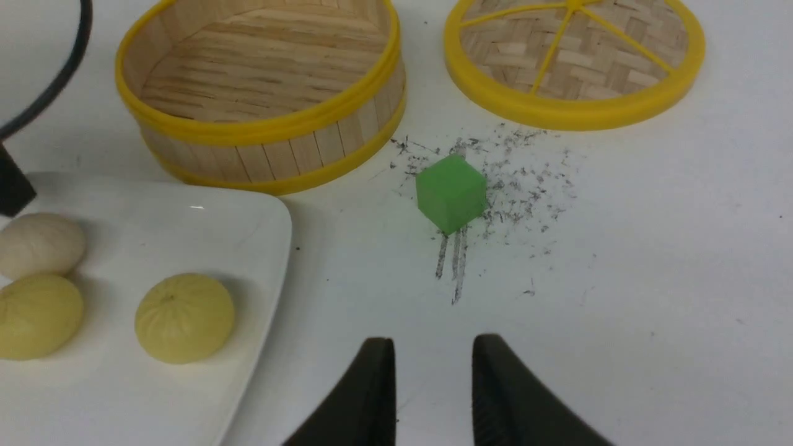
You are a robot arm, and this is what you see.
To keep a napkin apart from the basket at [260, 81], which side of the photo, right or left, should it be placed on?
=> Right.
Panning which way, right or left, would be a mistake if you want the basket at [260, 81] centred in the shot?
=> Right.
